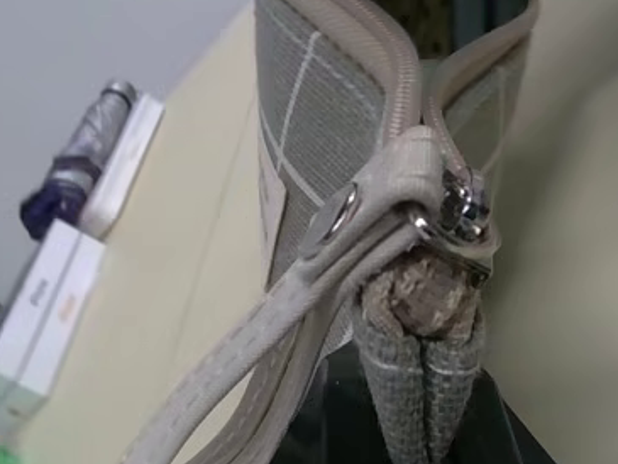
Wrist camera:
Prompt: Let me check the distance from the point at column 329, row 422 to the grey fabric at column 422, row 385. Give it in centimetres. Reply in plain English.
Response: A straight line from the point at column 329, row 422 to the grey fabric at column 422, row 385 would be 1.1 centimetres long.

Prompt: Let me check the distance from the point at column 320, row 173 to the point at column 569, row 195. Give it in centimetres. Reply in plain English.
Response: A straight line from the point at column 320, row 173 to the point at column 569, row 195 would be 6.9 centimetres long.

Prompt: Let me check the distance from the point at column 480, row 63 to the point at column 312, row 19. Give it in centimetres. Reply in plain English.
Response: A straight line from the point at column 480, row 63 to the point at column 312, row 19 would be 2.8 centimetres long.

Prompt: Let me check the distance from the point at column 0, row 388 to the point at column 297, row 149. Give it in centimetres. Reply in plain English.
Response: A straight line from the point at column 0, row 388 to the point at column 297, row 149 would be 46.7 centimetres long.

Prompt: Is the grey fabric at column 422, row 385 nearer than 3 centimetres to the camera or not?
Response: No.

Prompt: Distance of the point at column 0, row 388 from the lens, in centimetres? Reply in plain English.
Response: The point at column 0, row 388 appears at a camera distance of 50.8 centimetres.

